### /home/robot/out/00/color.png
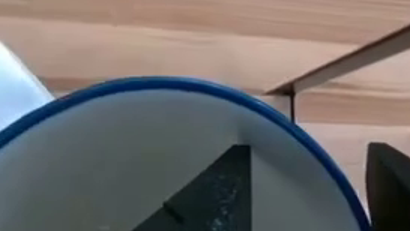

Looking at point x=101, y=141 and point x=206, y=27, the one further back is point x=206, y=27.
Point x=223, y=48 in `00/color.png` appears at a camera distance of 251 millimeters.
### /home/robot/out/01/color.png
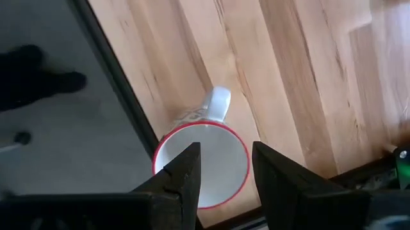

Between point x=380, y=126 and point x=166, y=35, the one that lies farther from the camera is point x=380, y=126.
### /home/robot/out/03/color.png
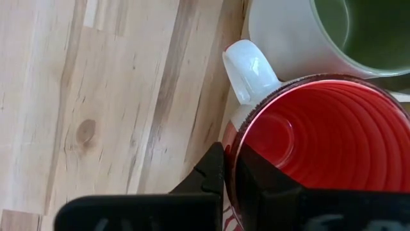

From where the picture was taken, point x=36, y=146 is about 216 millimeters away.
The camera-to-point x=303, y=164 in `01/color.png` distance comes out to 310 millimeters.
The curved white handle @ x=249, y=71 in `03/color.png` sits 101 millimeters from the camera.
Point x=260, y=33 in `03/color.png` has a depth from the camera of 143 millimeters.
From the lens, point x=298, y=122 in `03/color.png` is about 137 millimeters away.
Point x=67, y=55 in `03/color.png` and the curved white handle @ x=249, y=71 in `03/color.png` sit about 200 millimeters from each other.
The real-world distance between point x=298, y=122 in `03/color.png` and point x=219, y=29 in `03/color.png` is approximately 140 millimeters.
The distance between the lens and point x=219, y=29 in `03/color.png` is 225 millimeters.
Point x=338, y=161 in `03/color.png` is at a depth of 121 millimeters.
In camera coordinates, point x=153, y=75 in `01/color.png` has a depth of 259 millimeters.
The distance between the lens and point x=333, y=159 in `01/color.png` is 312 millimeters.
